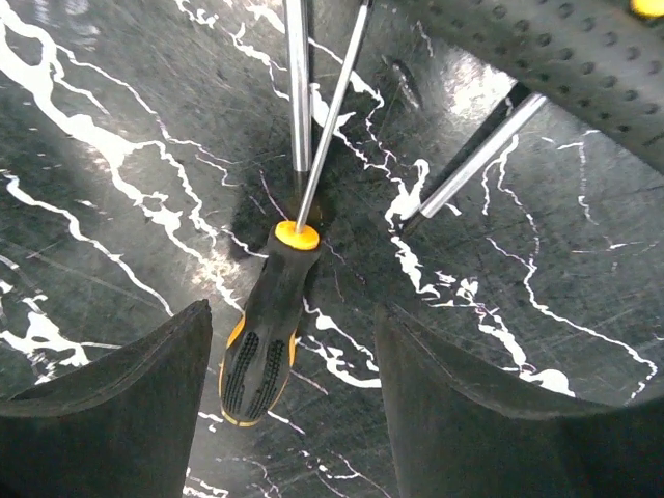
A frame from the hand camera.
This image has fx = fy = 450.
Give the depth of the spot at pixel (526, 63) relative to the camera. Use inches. around 3.7 inches
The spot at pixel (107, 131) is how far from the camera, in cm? around 13.7 centimetres
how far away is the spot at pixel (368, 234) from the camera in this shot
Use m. around 0.152 metres
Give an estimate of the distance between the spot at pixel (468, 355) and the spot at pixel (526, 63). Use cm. around 6.2 centimetres
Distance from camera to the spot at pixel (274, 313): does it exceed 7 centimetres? yes
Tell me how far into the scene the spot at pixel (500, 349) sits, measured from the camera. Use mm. around 174 millimetres
